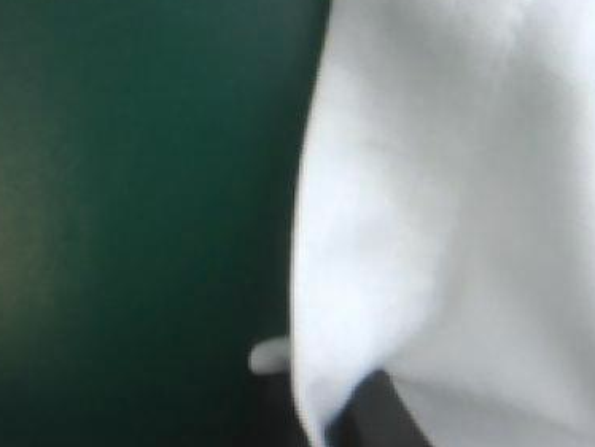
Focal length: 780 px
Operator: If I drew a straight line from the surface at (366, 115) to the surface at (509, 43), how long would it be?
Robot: about 0.9 inches
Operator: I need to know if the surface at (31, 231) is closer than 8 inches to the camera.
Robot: yep
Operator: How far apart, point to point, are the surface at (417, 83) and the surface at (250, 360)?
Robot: about 1.9 inches
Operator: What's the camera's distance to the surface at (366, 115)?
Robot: about 4.4 inches
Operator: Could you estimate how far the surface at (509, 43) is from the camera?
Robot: about 4.3 inches
